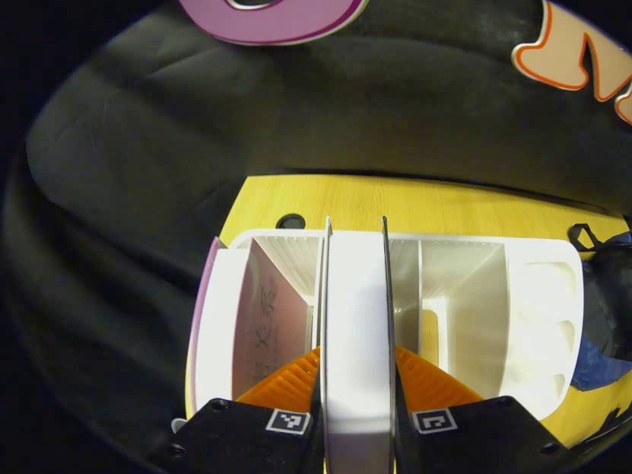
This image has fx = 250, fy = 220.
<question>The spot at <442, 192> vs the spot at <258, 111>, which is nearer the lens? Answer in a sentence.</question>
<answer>The spot at <258, 111> sits closer.</answer>
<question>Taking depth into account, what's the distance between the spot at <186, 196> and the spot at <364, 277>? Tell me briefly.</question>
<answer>roughly 0.459 m</answer>
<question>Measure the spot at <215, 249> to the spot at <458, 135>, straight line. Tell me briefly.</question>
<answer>roughly 0.339 m</answer>
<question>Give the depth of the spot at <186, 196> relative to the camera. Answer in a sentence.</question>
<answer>I'd estimate 0.457 m.</answer>
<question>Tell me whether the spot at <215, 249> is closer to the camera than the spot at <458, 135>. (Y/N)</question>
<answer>Y.</answer>
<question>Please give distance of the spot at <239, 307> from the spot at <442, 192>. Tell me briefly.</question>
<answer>Approximately 0.438 m.</answer>
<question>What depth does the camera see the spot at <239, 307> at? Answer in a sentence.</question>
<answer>It's 0.123 m away.</answer>
